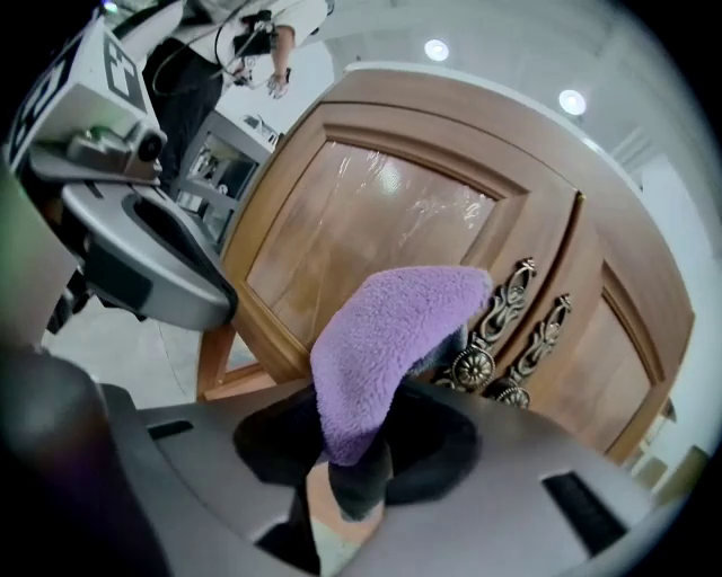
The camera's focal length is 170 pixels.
Q: What's the camera depth reading for the cloth @ [384, 333] in centimeters?
A: 6.9cm.
Q: What distance separates the handles @ [474, 366] from the camera in centimeters?
A: 7.2cm.
Q: What distance is there between the cloth @ [384, 333] and the handles @ [474, 366] in centimeters?
A: 5.2cm.
Q: What's the z-distance of the surface at [390, 369] from the camera in centimeters?
A: 6.4cm.
Q: The surface at [341, 285] is further than the surface at [443, 298] by how much in centimeters?
A: 6.3cm.
Q: Depth reading at the surface at [246, 339] in centimeters?
A: 15.7cm.
Q: depth of the surface at [403, 362]
(Unit: centimeters)
A: 6.4cm.
